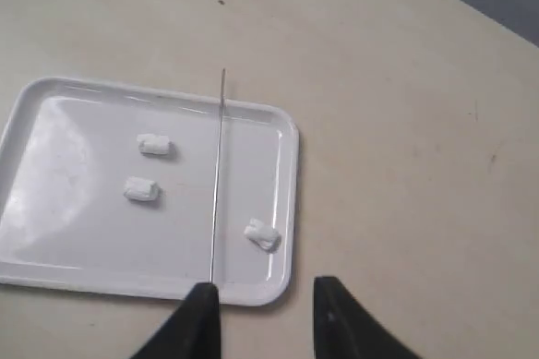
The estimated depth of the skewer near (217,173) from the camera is 42 centimetres.
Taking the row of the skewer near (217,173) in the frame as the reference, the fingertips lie below it.
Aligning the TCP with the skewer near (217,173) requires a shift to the left.
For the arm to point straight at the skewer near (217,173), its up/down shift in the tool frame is 6 centimetres down.
